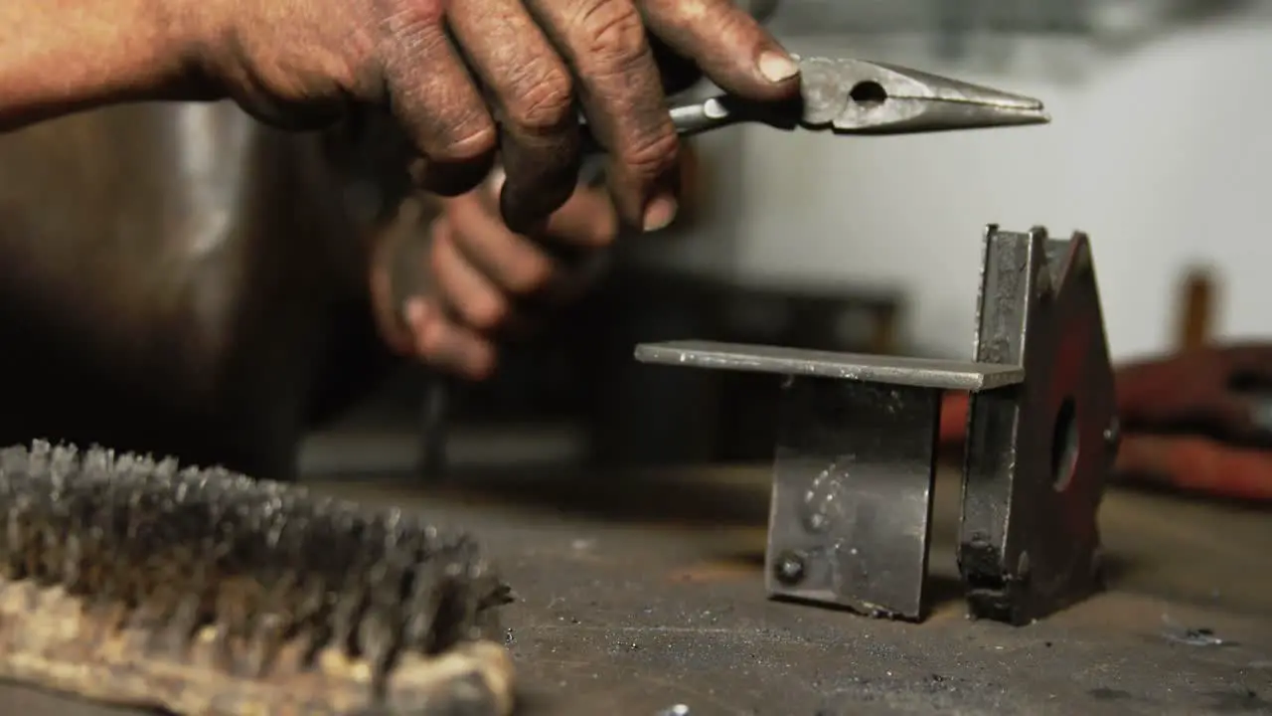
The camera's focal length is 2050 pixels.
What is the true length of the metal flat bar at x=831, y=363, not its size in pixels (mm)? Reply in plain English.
107 millimetres, roughly.

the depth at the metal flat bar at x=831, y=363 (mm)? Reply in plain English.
Estimated at 564 millimetres.

